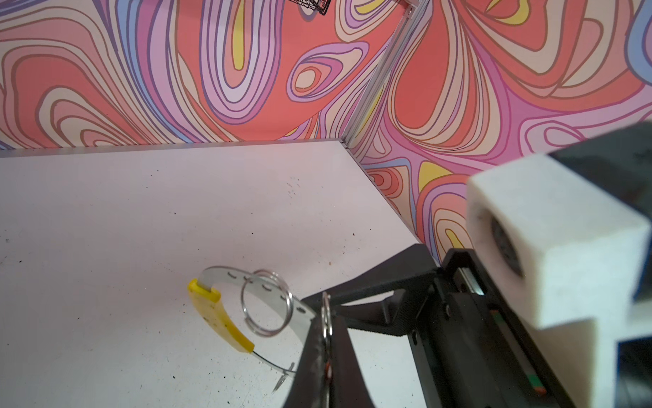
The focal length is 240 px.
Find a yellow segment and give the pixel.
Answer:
(219, 316)

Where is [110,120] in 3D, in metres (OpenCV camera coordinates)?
(-0.442, -0.160, 0.484)

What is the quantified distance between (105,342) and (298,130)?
2.143 feet

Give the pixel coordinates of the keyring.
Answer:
(226, 275)

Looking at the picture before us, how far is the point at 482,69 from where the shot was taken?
0.578m

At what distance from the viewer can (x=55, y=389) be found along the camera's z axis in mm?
281

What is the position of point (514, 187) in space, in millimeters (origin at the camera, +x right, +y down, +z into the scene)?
(51, -4, 64)

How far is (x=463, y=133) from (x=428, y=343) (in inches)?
24.90

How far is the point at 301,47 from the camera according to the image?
1.965 feet

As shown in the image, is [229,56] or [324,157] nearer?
[229,56]

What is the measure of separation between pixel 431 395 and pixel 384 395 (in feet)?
1.165

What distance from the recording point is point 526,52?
0.512 meters

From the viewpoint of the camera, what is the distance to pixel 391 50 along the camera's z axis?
736 mm

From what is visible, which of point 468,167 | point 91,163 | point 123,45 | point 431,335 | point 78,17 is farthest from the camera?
point 468,167

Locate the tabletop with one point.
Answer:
(130, 246)

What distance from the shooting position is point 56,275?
1.116 feet

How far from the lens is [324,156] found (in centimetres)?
79.1

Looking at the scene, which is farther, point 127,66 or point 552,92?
point 552,92

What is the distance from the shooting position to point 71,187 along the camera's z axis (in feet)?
1.372

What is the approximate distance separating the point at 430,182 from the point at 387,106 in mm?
278
